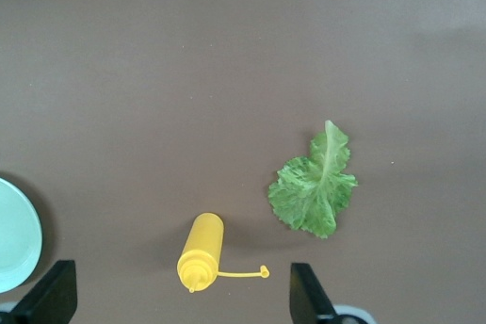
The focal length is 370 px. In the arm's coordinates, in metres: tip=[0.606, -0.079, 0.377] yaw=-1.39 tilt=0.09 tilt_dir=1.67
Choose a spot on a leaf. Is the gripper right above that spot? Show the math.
Leaf: at (312, 190)
Going straight down, the gripper lands at: (223, 150)
Gap right in the image ≈ 0.127 m
Gap up in the image ≈ -0.058 m
Image right, in the arm's axes = (cos(yaw), sin(yaw)) = (cos(-1.39), sin(-1.39)) = (0.180, -0.984)
Image up, in the arm's axes = (-sin(yaw), cos(yaw)) = (0.984, 0.180)
Move = gap right × image right + gap up × image up = 0.127 × (0.180, -0.984) + (-0.058) × (0.984, 0.180) = (-0.034, -0.135) m
Goal = tip + move = (0.606, -0.079) + (-0.034, -0.135) = (0.572, -0.214) m
Length of the move = √((-0.034)² + (-0.135)²) = 0.139 m
Lined up (within 0.02 m)? 0.139 ≥ 0.02, so no
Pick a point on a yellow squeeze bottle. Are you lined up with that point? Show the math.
Yellow squeeze bottle: at (201, 256)
Going straight down, the gripper lands at: (223, 150)
Gap right in the image ≈ -0.021 m
Gap up in the image ≈ -0.104 m
Image right, in the arm's axes = (cos(yaw), sin(yaw)) = (cos(-1.39), sin(-1.39)) = (0.180, -0.984)
Image up, in the arm's axes = (-sin(yaw), cos(yaw)) = (0.984, 0.180)
Move = gap right × image right + gap up × image up = -0.021 × (0.180, -0.984) + (-0.104) × (0.984, 0.180) = (-0.106, 0.002) m
Goal = tip + move = (0.606, -0.079) + (-0.106, 0.002) = (0.500, -0.077) m
Length of the move = √((-0.106)² + 0.002²) = 0.106 m
Lined up (within 0.02 m)? 0.106 ≥ 0.02, so no
